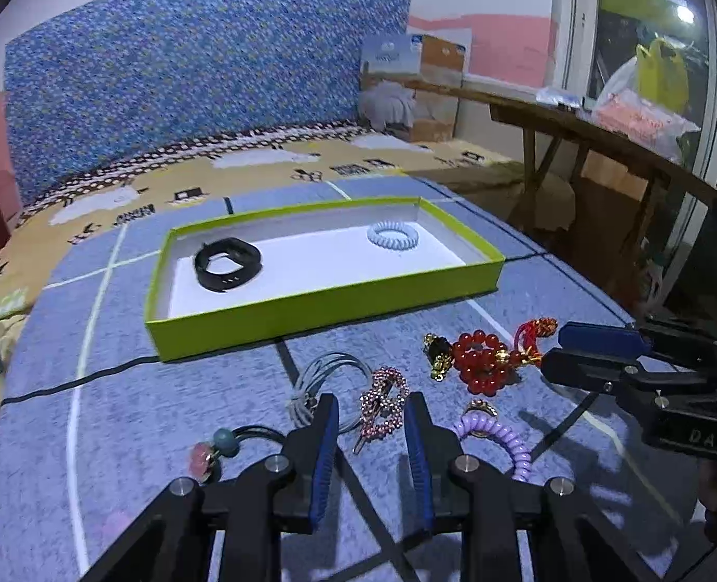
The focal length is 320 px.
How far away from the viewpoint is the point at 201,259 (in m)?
0.259

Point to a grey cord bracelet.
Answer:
(323,384)

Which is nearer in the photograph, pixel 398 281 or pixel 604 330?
pixel 604 330

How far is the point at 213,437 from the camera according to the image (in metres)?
0.136

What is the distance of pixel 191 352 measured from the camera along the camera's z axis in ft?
0.605

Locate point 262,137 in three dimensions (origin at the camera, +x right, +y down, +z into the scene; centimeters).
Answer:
(-40.3, -65.2, 119.7)

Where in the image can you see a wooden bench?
(582, 129)

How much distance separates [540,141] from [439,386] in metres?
0.998

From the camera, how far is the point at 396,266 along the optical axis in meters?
0.288

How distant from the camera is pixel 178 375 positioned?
0.570ft

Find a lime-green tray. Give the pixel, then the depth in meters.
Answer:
(323,308), 0.207 meters

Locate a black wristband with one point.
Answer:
(228,264)

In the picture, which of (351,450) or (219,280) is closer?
(351,450)

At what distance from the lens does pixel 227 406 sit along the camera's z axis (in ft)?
0.527

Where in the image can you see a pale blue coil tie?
(394, 234)

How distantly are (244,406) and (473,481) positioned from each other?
135 millimetres

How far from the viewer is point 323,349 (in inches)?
7.90

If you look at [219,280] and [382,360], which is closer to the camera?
[382,360]

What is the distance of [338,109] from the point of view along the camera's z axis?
141.9 centimetres

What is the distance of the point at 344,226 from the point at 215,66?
4.083ft

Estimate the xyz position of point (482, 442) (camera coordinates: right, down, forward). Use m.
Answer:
(0.068, 0.082, 0.152)

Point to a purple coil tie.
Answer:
[497, 443]

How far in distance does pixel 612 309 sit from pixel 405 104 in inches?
49.06
